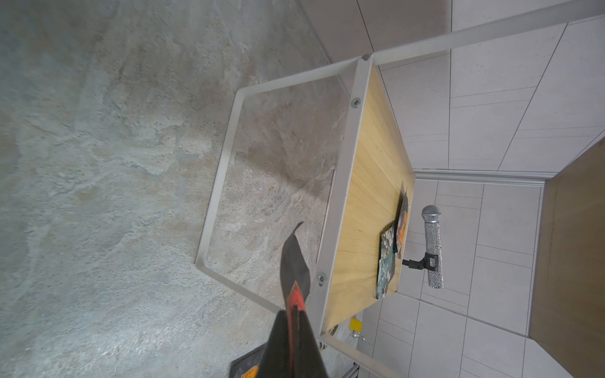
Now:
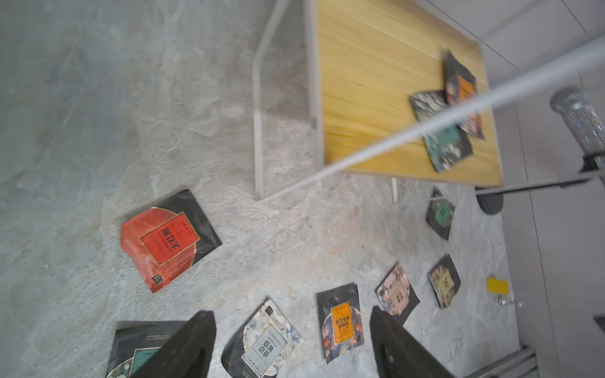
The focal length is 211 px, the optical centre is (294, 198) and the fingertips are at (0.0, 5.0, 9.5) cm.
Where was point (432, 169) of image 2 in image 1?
[375, 298]
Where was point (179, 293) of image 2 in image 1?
out of view
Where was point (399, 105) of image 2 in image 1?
[374, 244]
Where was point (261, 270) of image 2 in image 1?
[179, 350]
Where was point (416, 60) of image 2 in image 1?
[390, 196]
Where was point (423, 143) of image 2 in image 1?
[376, 274]
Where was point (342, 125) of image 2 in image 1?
[342, 279]
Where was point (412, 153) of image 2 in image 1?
[369, 287]
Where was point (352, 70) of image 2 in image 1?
[360, 217]
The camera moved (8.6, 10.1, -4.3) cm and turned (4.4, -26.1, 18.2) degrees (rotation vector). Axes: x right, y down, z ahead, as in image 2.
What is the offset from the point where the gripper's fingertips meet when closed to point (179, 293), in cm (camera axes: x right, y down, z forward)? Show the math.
Same point in image 1: out of view, so can't triangulate
Depth by eye ~ 24.3 cm
Right of the camera ~ -13.2 cm
Down from the camera ~ 10.2 cm
From the fingertips = (right, down, depth) - fingertips = (-13.2, 10.2, 24.3) - (0.0, 5.0, 9.5) = (-13.2, 5.2, 14.8) cm
If I closed now, would that point be between the fingertips? no
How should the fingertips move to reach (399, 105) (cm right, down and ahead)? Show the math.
Same point in image 1: (374, 244)
Lens distortion: small
Without the rotation = (374, 244) rotated by (-4.4, 26.1, -18.2) degrees = (542, 224)
Disparity in x = 542 - 399 = 143 px
Pixels from centre = 542 - 294 = 248 px
Depth = (focal length * move right - pixels from centre * move ahead) / disparity = (211 * 8.6 - 248 * (-4.3)) / 143 = (1814.6 - (-1066.4)) / 143 = 2881 / 143 = 20.1 cm
Right of the camera ~ 10.0 cm
Down from the camera ~ -8.3 cm
From the fingertips = (right, down, depth) - fingertips = (10.0, -8.3, 20.1) - (0.0, 5.0, 9.5) = (10.0, -13.3, 10.6) cm
If I closed now, would that point be between the fingertips? no
